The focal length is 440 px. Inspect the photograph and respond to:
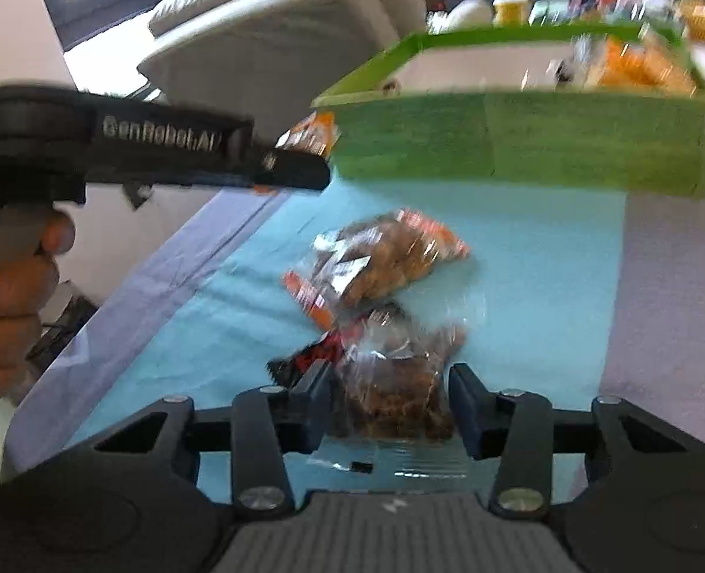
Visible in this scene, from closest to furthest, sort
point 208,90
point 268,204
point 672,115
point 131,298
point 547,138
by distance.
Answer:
1. point 672,115
2. point 547,138
3. point 131,298
4. point 268,204
5. point 208,90

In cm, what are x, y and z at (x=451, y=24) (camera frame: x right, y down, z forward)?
(21.2, -58.5, 84.2)

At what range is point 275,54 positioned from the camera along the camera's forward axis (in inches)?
27.20

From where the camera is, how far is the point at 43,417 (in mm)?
239

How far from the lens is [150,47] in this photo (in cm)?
76.9

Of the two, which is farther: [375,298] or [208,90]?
[208,90]

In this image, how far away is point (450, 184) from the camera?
0.952 ft

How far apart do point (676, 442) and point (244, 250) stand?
0.287 m

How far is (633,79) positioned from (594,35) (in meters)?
0.195

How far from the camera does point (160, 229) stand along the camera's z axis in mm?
1242

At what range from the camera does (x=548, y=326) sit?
18.0 centimetres

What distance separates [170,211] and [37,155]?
1.289 m

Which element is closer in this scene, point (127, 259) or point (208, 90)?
point (208, 90)

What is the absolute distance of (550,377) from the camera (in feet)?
0.531

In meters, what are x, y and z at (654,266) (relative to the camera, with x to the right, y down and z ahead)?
(0.148, -0.008, 0.181)

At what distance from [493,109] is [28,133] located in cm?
23.7

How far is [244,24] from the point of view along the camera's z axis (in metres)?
0.628

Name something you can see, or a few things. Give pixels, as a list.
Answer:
- clear snack bag (396,393)
